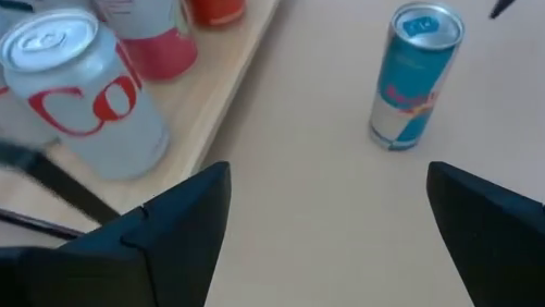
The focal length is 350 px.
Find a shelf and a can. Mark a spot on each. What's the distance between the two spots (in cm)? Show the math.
Shelf: at (235, 59), depth ≈ 36.3 cm
Can: at (413, 78), depth ≈ 26.5 cm
Difference across the image ≈ 15.4 cm
Depth difference = 36.3 − 26.5 = 9.8 cm
Distance = √(difference across the image² + depth difference²) = √(15.4² + 9.8²) = 18.3 cm
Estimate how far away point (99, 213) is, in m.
0.183
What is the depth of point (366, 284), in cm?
27.4
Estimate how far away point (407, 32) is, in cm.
25.3
